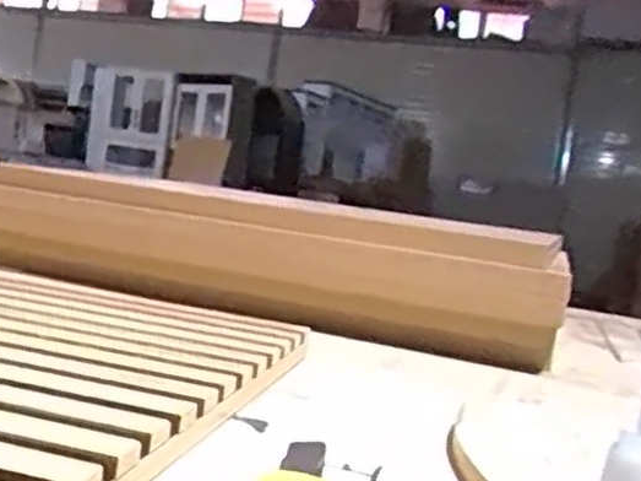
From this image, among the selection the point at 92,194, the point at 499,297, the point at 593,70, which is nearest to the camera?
the point at 593,70

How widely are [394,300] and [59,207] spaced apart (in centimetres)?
37.2

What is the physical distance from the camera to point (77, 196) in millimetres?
839

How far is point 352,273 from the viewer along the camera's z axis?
703 millimetres

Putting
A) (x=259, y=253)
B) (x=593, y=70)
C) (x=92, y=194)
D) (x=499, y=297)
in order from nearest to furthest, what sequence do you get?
(x=593, y=70) → (x=499, y=297) → (x=259, y=253) → (x=92, y=194)

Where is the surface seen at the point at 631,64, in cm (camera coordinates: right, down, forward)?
(16.8, -9.5, 44.9)

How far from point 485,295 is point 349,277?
116 millimetres

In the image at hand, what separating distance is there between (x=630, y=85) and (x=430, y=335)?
0.952 feet

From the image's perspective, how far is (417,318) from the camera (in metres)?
0.705

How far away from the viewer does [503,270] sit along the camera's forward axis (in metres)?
0.667

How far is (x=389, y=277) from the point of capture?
69.9 cm

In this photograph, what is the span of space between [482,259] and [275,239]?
182 millimetres

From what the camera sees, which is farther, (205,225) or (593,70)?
(205,225)

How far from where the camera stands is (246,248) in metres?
0.745

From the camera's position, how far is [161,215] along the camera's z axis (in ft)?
2.566

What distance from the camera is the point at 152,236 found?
79.5cm

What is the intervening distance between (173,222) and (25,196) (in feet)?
0.610

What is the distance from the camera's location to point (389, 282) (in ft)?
2.286

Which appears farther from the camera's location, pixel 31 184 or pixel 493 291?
pixel 31 184

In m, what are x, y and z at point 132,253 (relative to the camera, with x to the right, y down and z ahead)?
(-0.187, 0.013, 0.805)

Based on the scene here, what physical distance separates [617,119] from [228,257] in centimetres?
36.1

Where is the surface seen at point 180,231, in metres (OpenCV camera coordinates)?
(-0.134, -0.009, 0.775)

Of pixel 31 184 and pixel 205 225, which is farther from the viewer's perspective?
pixel 31 184
